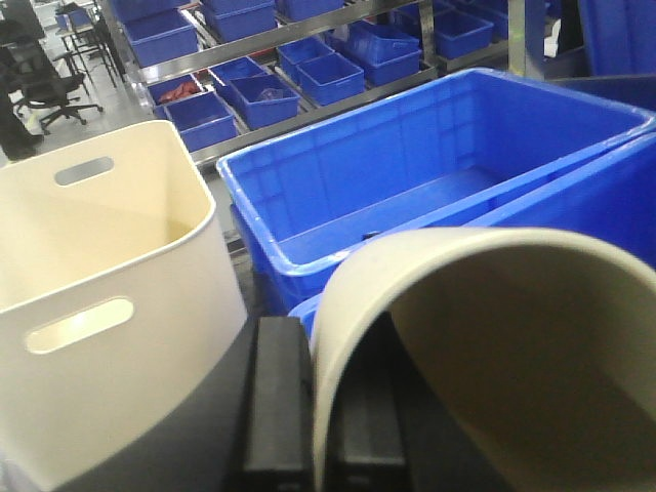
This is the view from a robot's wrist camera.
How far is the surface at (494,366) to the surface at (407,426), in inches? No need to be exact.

around 3 inches

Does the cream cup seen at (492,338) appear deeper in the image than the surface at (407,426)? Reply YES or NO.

YES

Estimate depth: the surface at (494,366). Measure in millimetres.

around 157 millimetres

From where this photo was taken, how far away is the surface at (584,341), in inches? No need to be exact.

around 5 inches

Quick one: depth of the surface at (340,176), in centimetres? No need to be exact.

around 75 centimetres

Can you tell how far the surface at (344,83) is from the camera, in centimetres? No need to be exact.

around 312 centimetres

